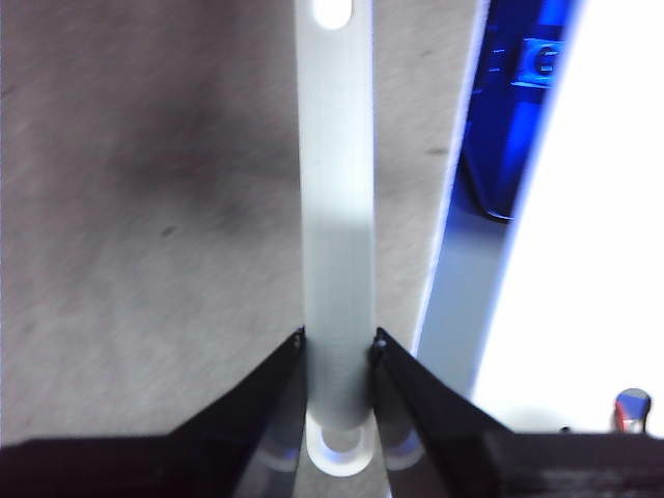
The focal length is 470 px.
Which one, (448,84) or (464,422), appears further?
(448,84)

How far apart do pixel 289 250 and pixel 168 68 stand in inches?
4.61

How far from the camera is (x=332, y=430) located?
4.68 inches

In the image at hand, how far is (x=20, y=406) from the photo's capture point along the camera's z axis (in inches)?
13.19

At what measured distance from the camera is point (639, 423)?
0.255 metres

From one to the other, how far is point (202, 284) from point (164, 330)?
0.043 meters

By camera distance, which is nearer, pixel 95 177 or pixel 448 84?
pixel 448 84

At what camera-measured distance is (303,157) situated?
111 millimetres

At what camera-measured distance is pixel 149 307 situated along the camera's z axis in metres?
0.294

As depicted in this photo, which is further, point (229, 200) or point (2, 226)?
point (2, 226)

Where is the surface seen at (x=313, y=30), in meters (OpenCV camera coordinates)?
(-0.006, -0.048, 0.104)

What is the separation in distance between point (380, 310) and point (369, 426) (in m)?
0.148

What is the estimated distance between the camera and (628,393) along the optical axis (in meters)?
0.252

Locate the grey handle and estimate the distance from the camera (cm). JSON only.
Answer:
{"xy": [336, 206], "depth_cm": 11.0}

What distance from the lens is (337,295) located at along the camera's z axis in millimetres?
113

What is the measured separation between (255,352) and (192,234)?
0.266 ft

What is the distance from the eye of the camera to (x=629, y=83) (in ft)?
0.716

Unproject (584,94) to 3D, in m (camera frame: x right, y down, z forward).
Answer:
(0.115, -0.073, 0.223)
